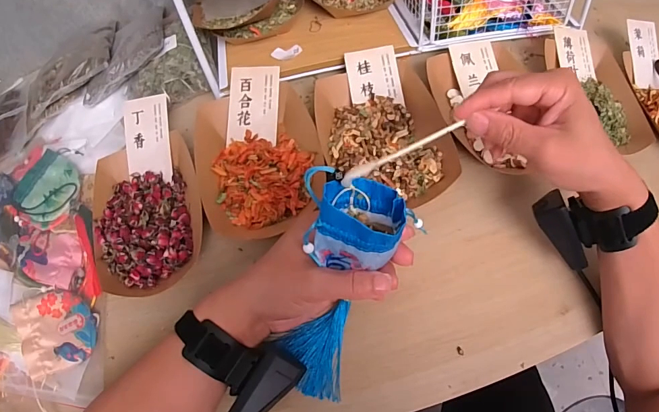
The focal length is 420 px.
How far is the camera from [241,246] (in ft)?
1.260

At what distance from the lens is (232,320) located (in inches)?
11.52

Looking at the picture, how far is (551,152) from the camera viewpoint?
23.6 centimetres

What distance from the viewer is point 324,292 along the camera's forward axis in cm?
28.2

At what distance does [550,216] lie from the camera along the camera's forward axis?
30.3 cm

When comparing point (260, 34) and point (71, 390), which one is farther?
point (260, 34)

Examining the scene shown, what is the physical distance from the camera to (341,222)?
269 millimetres

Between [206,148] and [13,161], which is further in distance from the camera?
[13,161]

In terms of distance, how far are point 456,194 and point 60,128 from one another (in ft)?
1.634

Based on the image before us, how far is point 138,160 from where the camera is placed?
0.415 m

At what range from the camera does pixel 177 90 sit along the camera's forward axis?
1.517ft

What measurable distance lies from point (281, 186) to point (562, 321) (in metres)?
0.292

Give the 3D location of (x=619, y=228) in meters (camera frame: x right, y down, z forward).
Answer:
(0.215, 0.019, 0.253)

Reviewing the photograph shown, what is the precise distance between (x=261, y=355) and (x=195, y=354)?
0.165ft

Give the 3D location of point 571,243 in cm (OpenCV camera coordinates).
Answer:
(20.1, 3.3, 30.3)

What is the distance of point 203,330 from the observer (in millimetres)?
288

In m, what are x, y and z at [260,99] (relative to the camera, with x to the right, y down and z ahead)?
(-0.075, -0.114, 0.429)

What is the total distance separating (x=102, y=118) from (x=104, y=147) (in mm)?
41

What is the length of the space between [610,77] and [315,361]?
0.472 metres

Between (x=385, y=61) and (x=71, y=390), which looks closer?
(x=71, y=390)

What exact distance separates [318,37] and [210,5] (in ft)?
0.467
